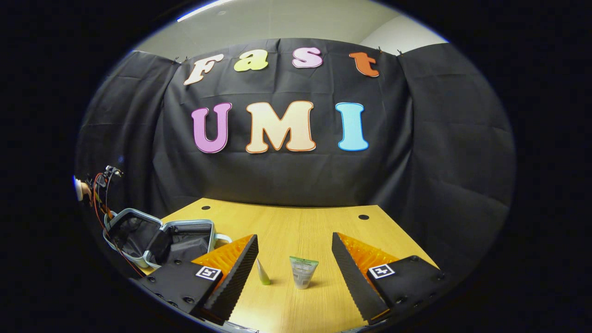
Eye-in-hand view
How far does the camera sit from the spot at <311, 111>? Answer in millimeters. The distance between the lens and the spot at <311, 111> is 746 millimeters.
Depth reading at the spot at <308, 153>? Answer in millimeters. The camera is separated from the spot at <308, 153> by 771 millimeters.
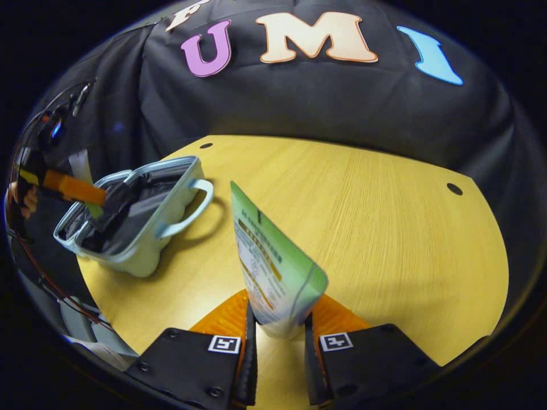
How far does the camera sit from the spot at <249, 156>? Answer in millimeters. The distance between the lens and the spot at <249, 156> is 556 millimeters.
Depth reading at the spot at <245, 319>? Answer in millimeters. The camera is separated from the spot at <245, 319> by 85 millimeters.
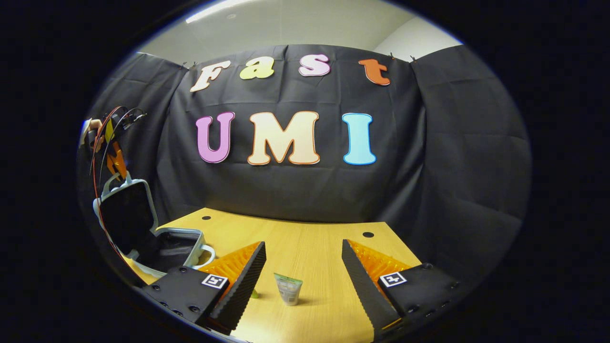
How far does the camera sit from the spot at <409, 220>? Answer in millimeters. The distance between the lens and the spot at <409, 220> is 754 millimeters.
Depth reading at the spot at <236, 109>? Answer in millimeters. The camera is separated from the spot at <236, 109> by 756 millimeters.
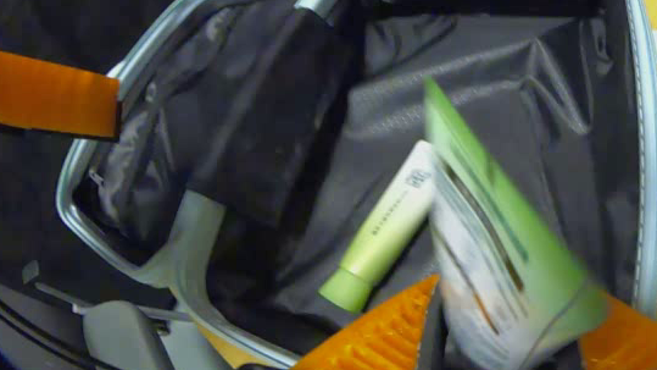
How far does the camera sit from the spot at <500, 288>? Answer in millimeters. The distance between the lens and the spot at <500, 288> is 79 millimeters.
Depth reading at the spot at <333, 320>? Answer in millimeters. The camera is separated from the spot at <333, 320> by 238 millimeters.
